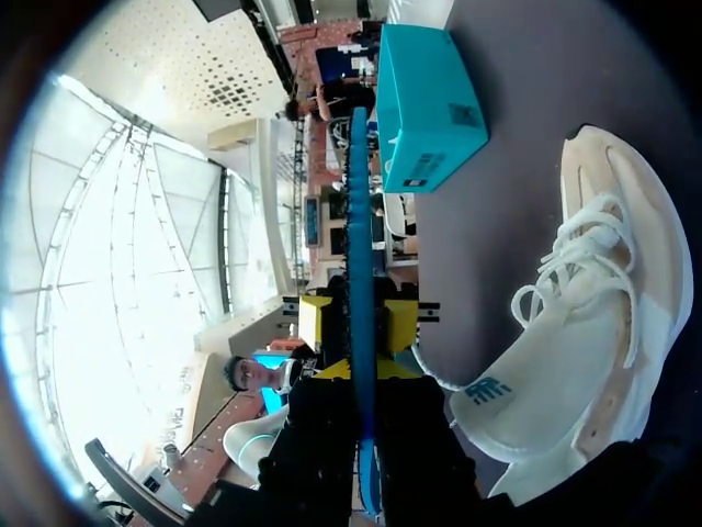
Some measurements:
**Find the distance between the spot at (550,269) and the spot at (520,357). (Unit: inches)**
2.4in

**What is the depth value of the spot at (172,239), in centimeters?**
488.4cm

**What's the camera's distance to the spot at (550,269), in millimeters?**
105mm

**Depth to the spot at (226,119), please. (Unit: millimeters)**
5463mm

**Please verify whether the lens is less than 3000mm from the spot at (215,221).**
no

